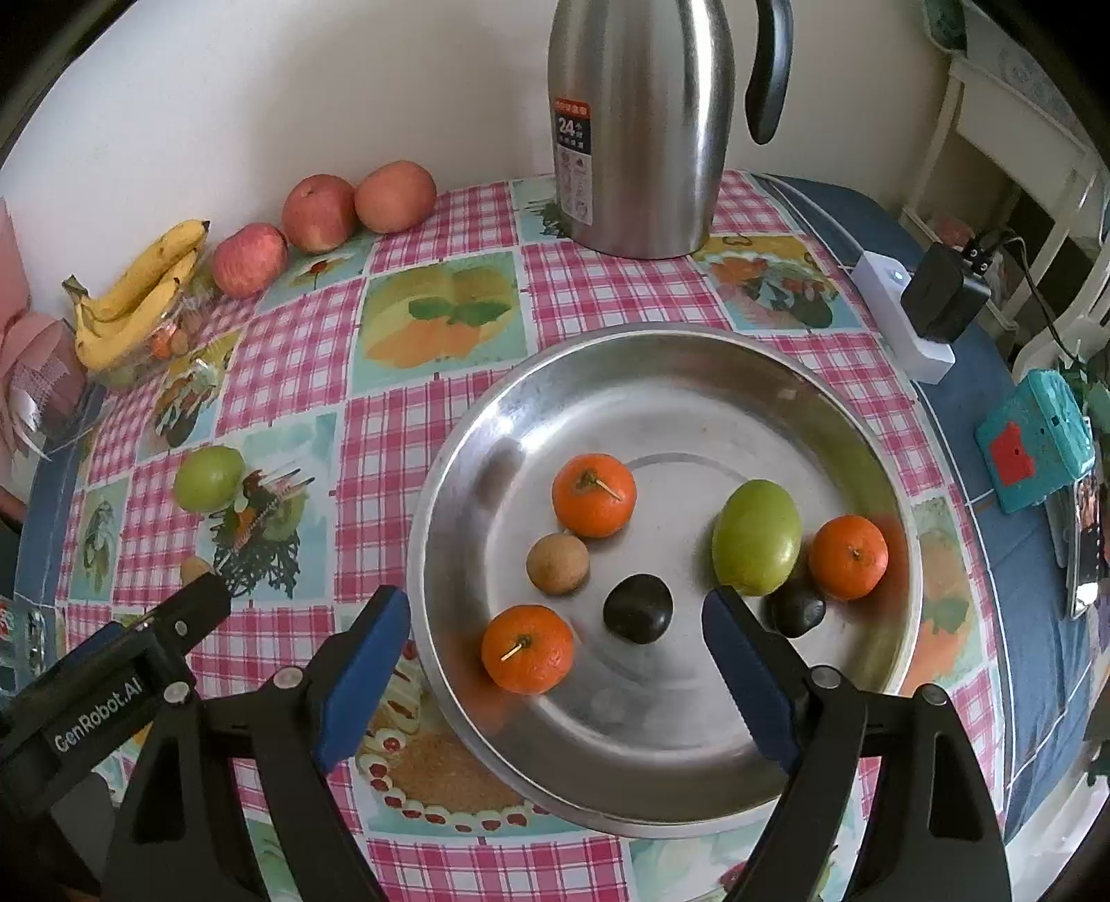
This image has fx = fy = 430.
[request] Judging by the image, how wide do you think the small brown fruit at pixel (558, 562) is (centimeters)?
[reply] roughly 2.6 centimeters
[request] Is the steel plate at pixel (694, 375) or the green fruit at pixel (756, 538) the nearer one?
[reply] the green fruit
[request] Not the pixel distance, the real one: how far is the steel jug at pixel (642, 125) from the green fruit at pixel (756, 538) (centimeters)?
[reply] roughly 23.8 centimeters
